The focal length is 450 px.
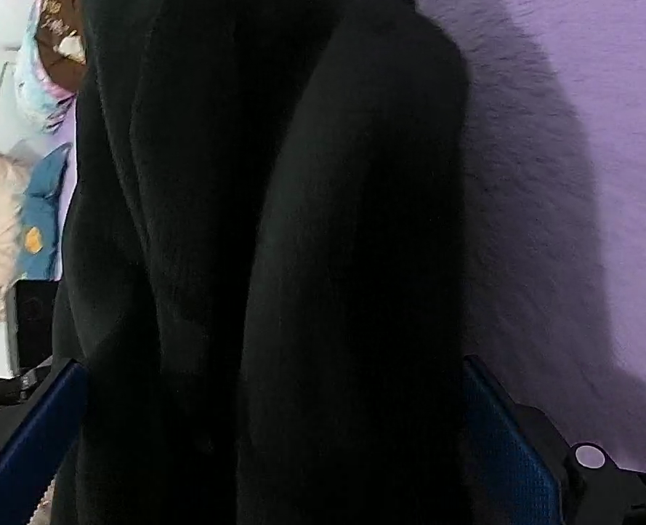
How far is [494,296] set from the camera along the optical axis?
126mm

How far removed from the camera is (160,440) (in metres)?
0.101

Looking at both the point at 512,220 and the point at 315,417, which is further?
the point at 512,220

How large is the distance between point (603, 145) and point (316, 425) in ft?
0.323

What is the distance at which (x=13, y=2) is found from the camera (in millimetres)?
1126

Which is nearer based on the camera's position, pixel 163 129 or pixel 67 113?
pixel 163 129

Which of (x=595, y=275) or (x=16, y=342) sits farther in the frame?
(x=16, y=342)

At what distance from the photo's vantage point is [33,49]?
1018 mm

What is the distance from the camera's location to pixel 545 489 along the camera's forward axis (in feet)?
0.226

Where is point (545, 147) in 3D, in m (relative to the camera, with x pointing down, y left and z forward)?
(-0.031, -0.064, 0.115)

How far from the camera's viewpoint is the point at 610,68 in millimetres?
96

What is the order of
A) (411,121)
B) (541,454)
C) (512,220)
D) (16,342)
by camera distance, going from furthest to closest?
(16,342), (512,220), (411,121), (541,454)

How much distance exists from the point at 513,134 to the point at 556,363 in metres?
0.067

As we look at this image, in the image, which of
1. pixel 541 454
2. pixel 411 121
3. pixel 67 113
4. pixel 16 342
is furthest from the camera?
pixel 67 113

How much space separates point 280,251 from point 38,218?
126.9 centimetres

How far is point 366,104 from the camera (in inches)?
3.59

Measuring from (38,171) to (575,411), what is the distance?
140.1cm

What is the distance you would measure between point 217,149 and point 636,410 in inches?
4.74

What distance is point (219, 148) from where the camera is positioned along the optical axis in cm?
10.2

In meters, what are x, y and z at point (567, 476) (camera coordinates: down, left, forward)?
(0.041, -0.048, 0.070)

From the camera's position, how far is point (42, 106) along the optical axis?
1.165 m

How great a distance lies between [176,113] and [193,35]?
2.1 cm

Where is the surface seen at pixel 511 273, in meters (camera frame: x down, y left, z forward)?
(0.004, -0.054, 0.122)
